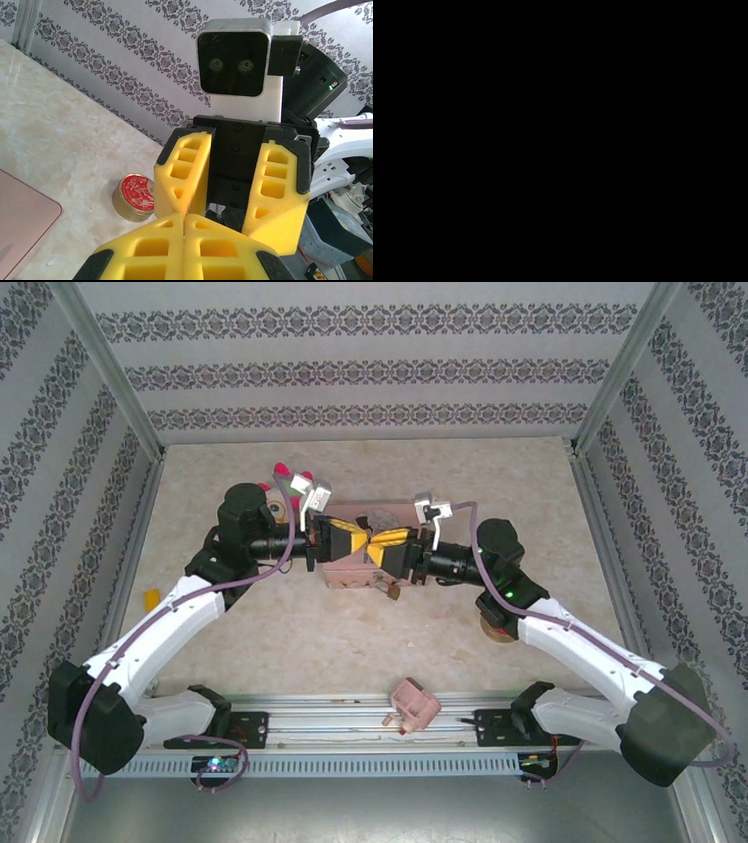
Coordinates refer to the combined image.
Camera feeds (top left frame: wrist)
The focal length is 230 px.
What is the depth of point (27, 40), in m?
0.713
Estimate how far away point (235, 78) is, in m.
0.148
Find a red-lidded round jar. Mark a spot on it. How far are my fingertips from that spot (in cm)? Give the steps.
Where the fingertips would meet: pixel (184, 225), depth: about 9.4 cm
Red-lidded round jar: pixel (137, 198), depth: about 46.7 cm
Ahead = object depth - fingertip depth = 46.7 - 9.4 = 37.3 cm
Right of the fingertips: about -9.3 cm
Down from the fingertips: about 8.0 cm
Distance = sqrt(ahead^2 + right^2 + down^2) = sqrt(37.3^2 + (-9.3)^2 + 8.0^2) = 39.3 cm
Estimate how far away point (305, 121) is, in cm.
22.1
